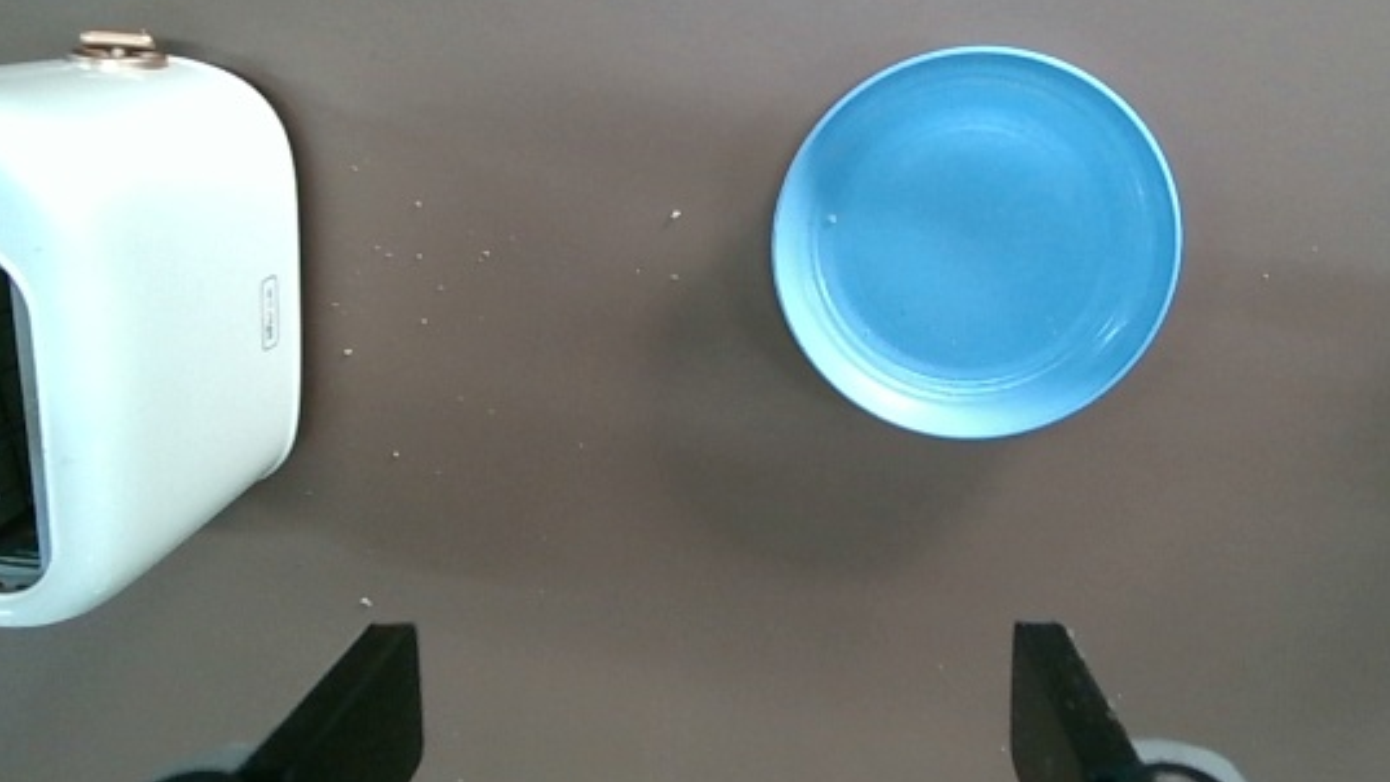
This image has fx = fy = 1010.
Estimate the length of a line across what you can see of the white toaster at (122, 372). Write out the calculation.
Physical size: about 24.8 cm
Edges: (122, 34), (122, 586)
Apparent size = 586 - 34 = 552 px
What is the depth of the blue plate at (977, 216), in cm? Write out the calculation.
Physical size: about 19.7 cm
Edges: (775, 242), (1181, 242)
Apparent size = 1181 - 775 = 406 px
Depth = focal length * physical size / apparent size = 1010 * 19.7 / 406 = 49.0 cm
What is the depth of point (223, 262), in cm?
45.2
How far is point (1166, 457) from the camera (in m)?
0.543
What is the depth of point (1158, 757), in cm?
59.6
